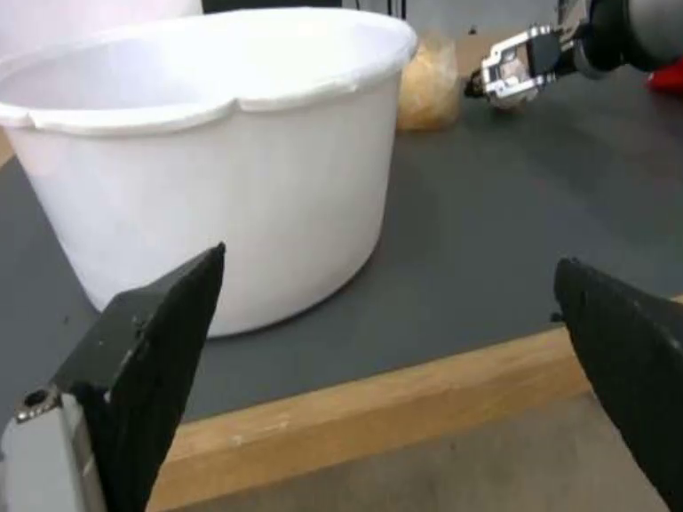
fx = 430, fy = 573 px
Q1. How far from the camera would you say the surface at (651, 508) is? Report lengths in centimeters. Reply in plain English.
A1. Close to 98.2 centimetres.

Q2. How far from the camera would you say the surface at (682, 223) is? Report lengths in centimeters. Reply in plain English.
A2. Close to 26.8 centimetres.

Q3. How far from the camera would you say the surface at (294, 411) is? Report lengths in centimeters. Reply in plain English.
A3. Close to 18.1 centimetres.

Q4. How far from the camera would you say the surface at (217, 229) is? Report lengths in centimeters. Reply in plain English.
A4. Close to 18.1 centimetres.

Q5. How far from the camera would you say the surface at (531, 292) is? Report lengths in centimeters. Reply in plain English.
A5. Close to 22.7 centimetres.

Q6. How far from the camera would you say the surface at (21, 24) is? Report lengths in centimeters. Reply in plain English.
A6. Close to 70.3 centimetres.

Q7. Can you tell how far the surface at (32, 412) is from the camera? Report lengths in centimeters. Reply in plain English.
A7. It's roughly 7.2 centimetres from the lens.

